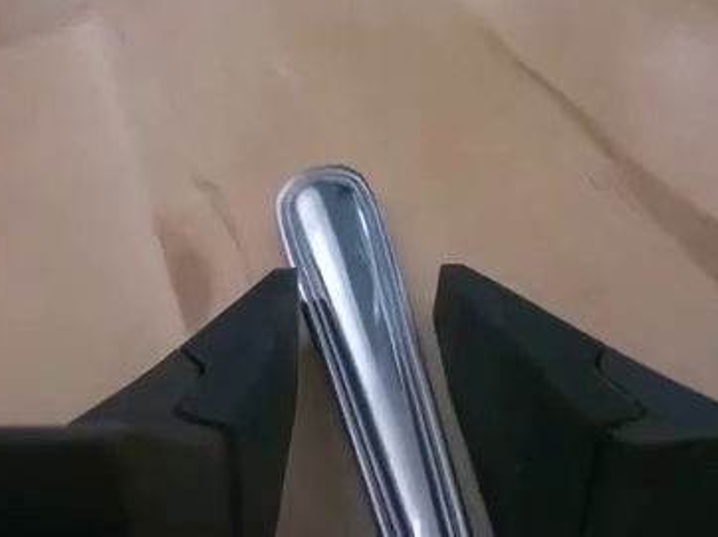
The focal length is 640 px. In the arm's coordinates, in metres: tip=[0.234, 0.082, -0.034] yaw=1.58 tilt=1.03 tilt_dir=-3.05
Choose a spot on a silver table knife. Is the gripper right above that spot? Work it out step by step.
Silver table knife: at (334, 230)
Where the gripper would land: (381, 293)
Offset right in the image ~ -0.008 m
Offset up in the image ~ 0.009 m
Image right, in the arm's axes = (cos(yaw), sin(yaw)) = (cos(1.58), sin(1.58)) = (-0.009, 1.000)
Image up, in the arm's axes = (-sin(yaw), cos(yaw)) = (-1.000, -0.009)
Move = offset right * image right + offset up * image up = -0.008 * (-0.009, 1.000) + 0.009 * (-1.000, -0.009) = (-0.009, -0.008) m
Goal = tip + move = (0.234, 0.082) + (-0.009, -0.008) = (0.225, 0.074) m
Length of the move = sqrt((-0.009)**2 + (-0.008)**2) = 0.012 m
Lined up (within 0.02 m)? 0.012 < 0.02, so yes
